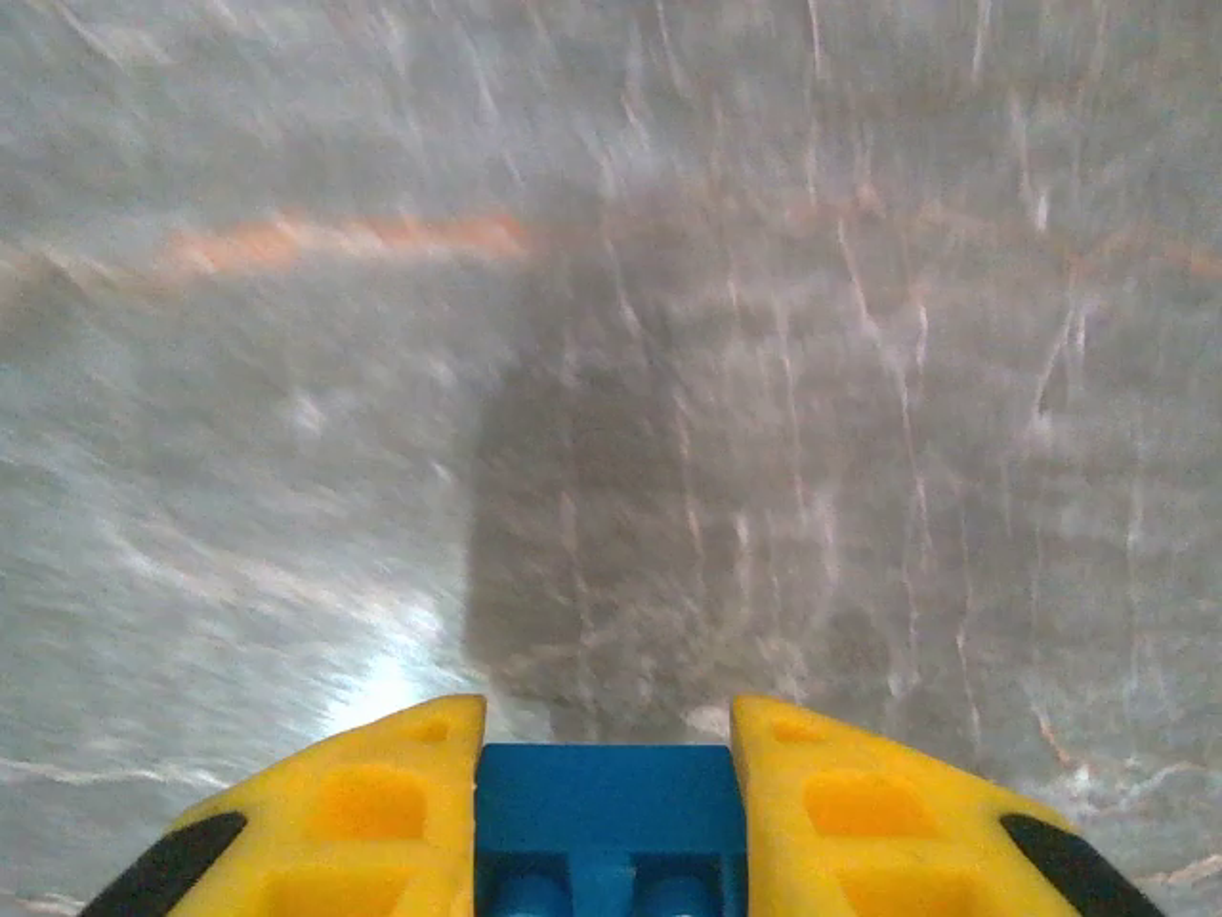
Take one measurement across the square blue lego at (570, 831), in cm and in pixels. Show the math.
True span ≈ 2.2 cm
Endpoints: (476, 831), (743, 831)
Span in pixels = 743 - 476 = 267 px
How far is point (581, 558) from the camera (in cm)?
11.5
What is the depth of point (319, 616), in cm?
11.5
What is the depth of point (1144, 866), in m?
0.124
